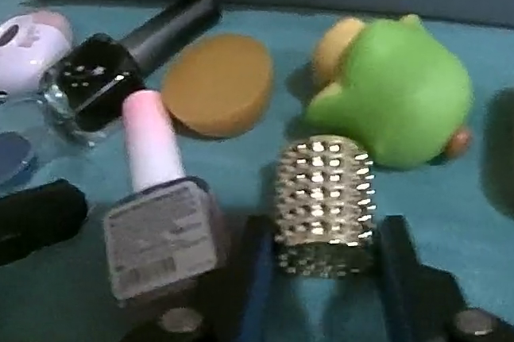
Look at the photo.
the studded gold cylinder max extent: 0.04 m
